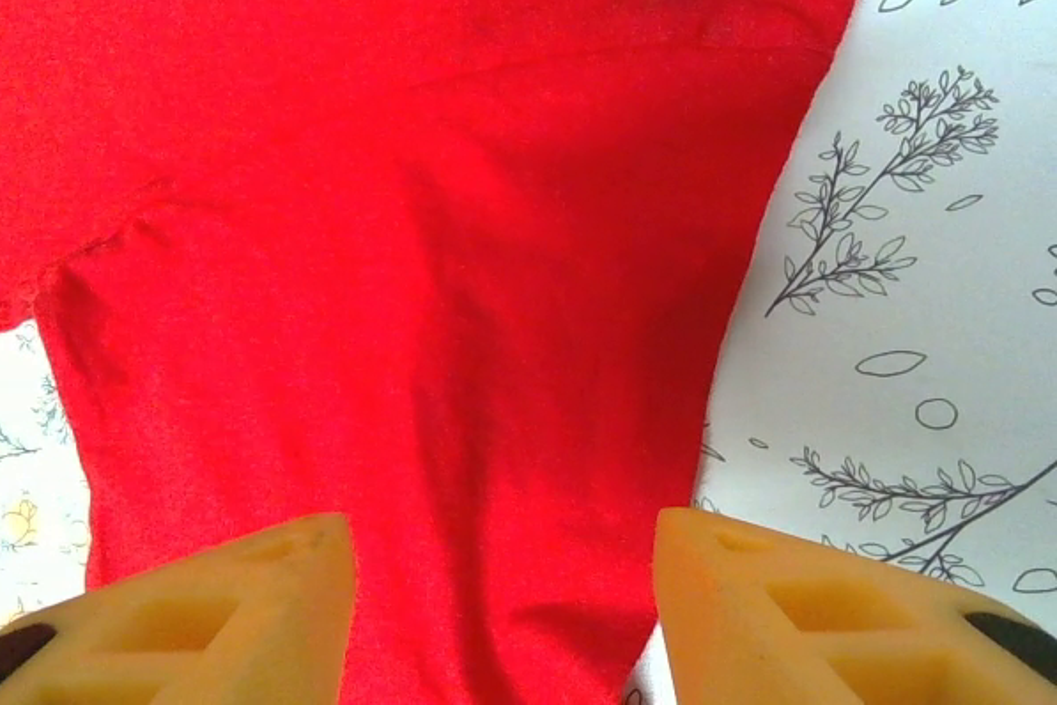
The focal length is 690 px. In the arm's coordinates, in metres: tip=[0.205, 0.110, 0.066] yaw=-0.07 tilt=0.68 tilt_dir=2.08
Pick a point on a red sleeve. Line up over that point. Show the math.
Red sleeve: pixel (438, 351)
Going straight down, the gripper lands at: (607, 477)
Gap right in the picture ≈ -0.038 m
Gap up in the picture ≈ 0.027 m
Picture right, in the arm's axes = (cos(yaw), sin(yaw)) = (cos(-0.07), sin(-0.07)) = (0.998, -0.070)
Picture up, in the arm's axes = (-sin(yaw), cos(yaw)) = (0.070, 0.998)
Move = gap right × picture right + gap up × picture up = -0.038 × (0.998, -0.070) + 0.027 × (0.070, 0.998) = (-0.036, 0.030) m
Goal = tip + move = (0.205, 0.110) + (-0.036, 0.030) = (0.169, 0.140) m
Length of the move = √((-0.036)² + 0.030²) = 0.047 m
Lined up already (within 0.02 m)? 0.047 ≥ 0.02, so no
